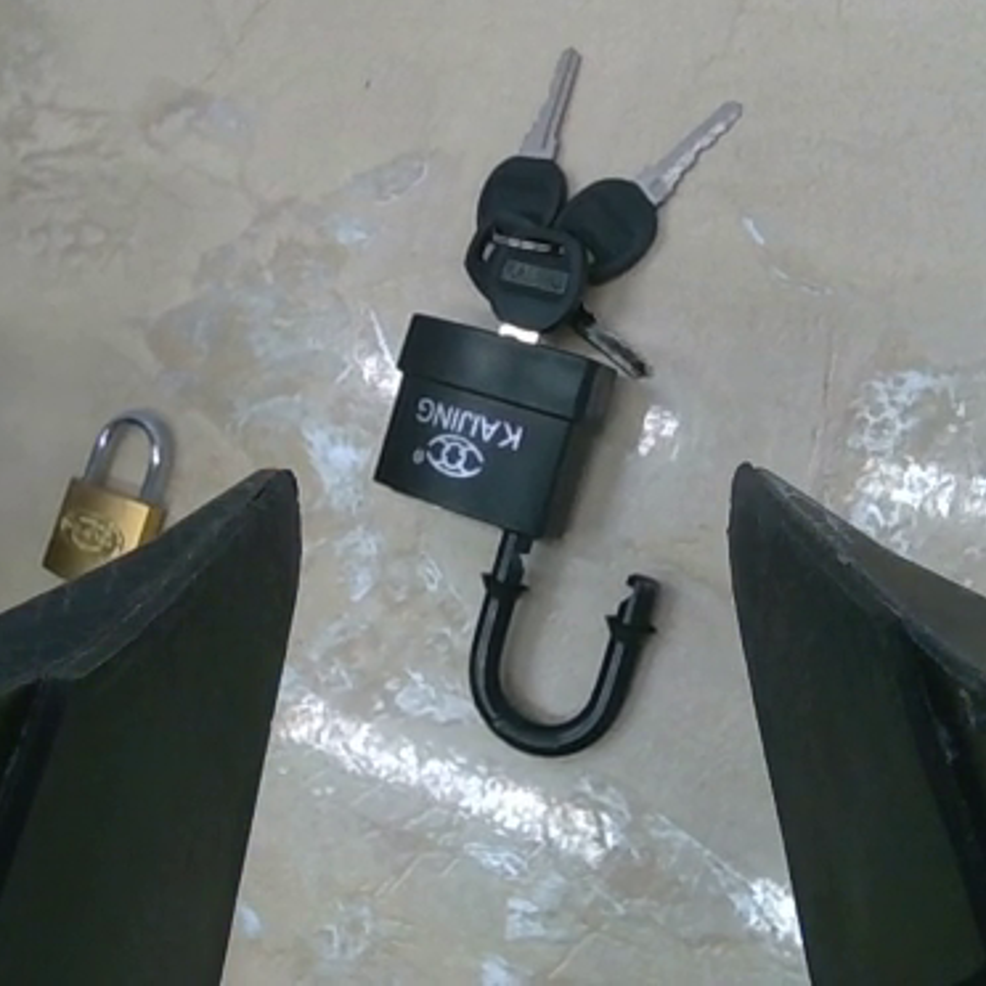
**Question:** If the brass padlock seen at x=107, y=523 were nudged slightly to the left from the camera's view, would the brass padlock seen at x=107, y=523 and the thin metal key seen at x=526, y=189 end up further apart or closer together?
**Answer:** further apart

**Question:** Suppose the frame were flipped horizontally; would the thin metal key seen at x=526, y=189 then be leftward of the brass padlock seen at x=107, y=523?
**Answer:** yes

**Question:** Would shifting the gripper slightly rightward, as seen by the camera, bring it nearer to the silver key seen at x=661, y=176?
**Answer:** yes

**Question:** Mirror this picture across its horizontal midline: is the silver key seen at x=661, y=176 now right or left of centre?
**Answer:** right

